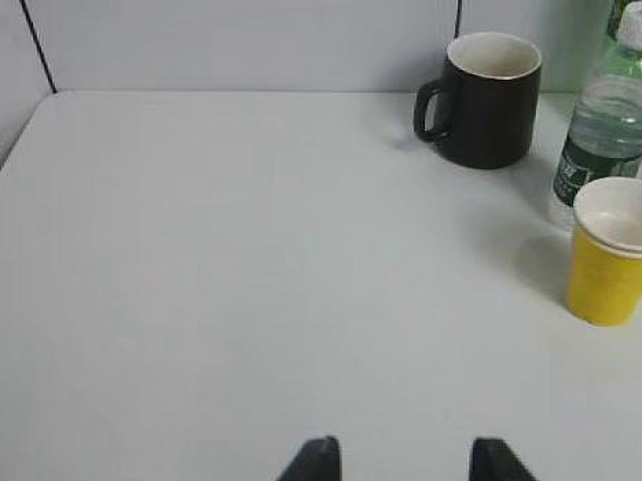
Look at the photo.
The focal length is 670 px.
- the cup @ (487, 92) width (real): 10.2 cm
